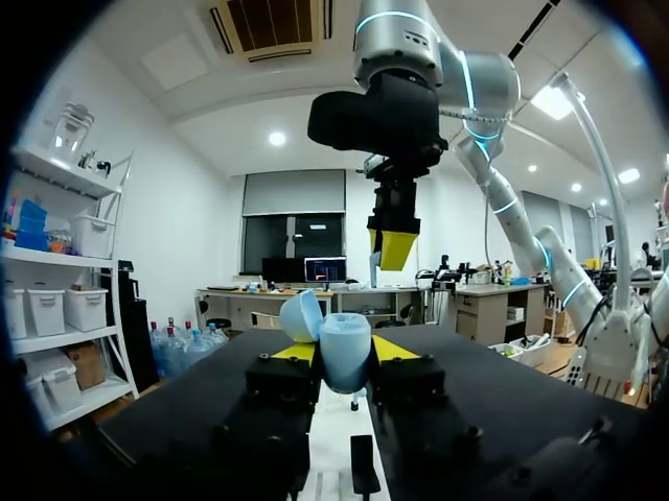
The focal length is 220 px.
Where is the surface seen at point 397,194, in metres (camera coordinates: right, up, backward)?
(0.042, 0.048, -0.166)

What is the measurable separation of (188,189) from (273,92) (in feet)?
4.912

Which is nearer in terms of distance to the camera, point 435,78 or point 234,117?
point 435,78

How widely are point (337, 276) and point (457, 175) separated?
98.84 inches

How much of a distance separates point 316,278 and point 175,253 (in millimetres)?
1749

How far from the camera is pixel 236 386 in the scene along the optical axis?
0.296 meters

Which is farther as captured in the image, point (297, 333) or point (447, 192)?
point (447, 192)

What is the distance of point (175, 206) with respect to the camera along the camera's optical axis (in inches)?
72.51

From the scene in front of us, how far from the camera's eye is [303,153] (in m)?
2.619

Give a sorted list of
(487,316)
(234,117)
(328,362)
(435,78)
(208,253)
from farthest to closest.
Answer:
(208,253) → (234,117) → (487,316) → (435,78) → (328,362)

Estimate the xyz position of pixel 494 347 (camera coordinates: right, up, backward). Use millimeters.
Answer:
(1272, -782, -1422)

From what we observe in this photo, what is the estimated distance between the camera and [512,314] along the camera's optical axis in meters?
1.639

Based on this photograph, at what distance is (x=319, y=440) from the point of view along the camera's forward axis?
18.0 centimetres

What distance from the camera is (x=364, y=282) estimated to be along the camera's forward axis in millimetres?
2968

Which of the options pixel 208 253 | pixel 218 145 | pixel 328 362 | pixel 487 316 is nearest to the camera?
pixel 328 362

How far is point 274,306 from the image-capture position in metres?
2.778

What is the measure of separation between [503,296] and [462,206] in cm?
191.8

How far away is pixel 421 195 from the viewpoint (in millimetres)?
3137

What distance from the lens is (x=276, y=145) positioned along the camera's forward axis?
235.4cm

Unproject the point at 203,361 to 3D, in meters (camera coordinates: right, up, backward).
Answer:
(-0.311, -0.235, -0.368)

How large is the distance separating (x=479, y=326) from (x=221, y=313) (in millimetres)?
3156

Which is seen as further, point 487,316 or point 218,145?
point 218,145

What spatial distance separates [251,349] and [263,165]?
2928 mm
